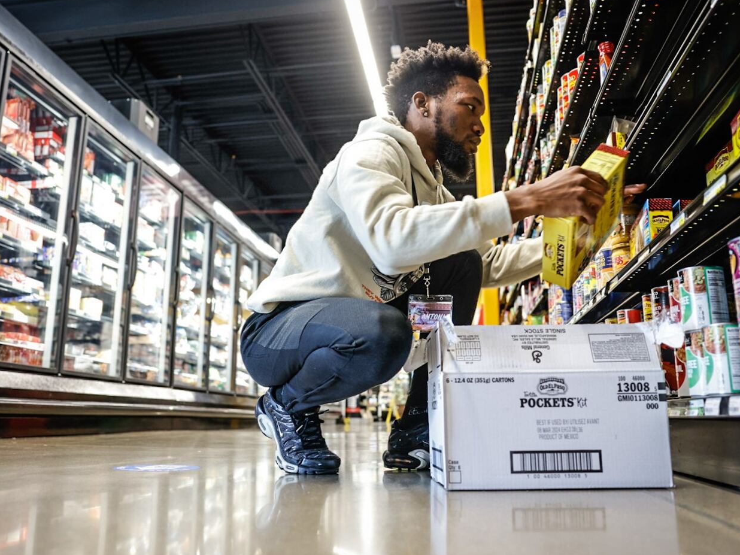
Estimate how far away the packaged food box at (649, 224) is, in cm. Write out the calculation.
Opposite edges: (665, 198), (632, 257)
Real span: about 23.3 cm
Span in pixels = sqrt((665 - 632)^2 + (257 - 198)^2) = 68 px
Focal length: about 640 px
Depth = focal length * real span / span in pixels = 640 * 23.3 / 68 = 219.3 cm
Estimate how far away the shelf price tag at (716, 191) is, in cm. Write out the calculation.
Opposite edges: (725, 174), (703, 205)
Real span: about 8.8 cm
Span in pixels = sqrt((725 - 703)^2 + (205 - 174)^2) = 38 px
Depth = focal length * real span / span in pixels = 640 * 8.8 / 38 = 148.2 cm
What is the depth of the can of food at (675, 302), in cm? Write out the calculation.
Opposite edges: (673, 278), (675, 322)
Real span: about 12.9 cm
Span in pixels = sqrt((675 - 673)^2 + (322 - 278)^2) = 44 px
Depth = focal length * real span / span in pixels = 640 * 12.9 / 44 = 187.6 cm
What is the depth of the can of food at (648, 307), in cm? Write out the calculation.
Opposite edges: (646, 294), (648, 321)
Real span: about 9.6 cm
Span in pixels = sqrt((648 - 646)^2 + (321 - 294)^2) = 27 px
Depth = focal length * real span / span in pixels = 640 * 9.6 / 27 = 227.6 cm
